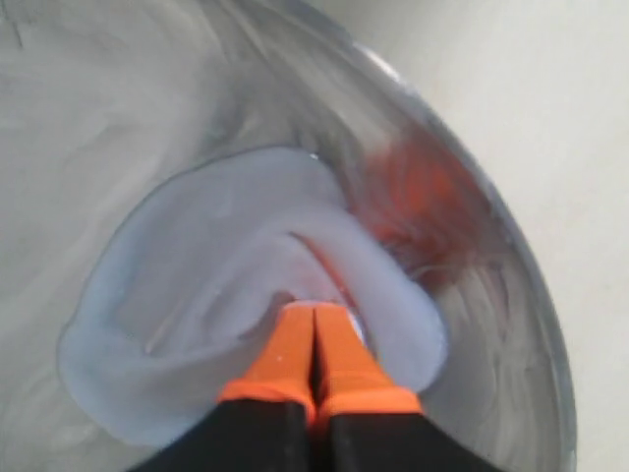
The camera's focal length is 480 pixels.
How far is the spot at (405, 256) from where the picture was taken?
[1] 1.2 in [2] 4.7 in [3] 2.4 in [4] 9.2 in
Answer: [2] 4.7 in
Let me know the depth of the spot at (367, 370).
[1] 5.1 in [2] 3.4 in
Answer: [2] 3.4 in
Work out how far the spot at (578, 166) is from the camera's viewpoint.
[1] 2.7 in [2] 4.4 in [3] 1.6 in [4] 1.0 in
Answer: [2] 4.4 in
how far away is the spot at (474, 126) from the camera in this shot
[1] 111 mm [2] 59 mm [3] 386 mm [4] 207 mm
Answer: [1] 111 mm
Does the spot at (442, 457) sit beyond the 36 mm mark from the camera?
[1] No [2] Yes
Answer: [2] Yes
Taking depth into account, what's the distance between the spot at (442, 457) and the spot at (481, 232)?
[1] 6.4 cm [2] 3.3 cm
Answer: [1] 6.4 cm
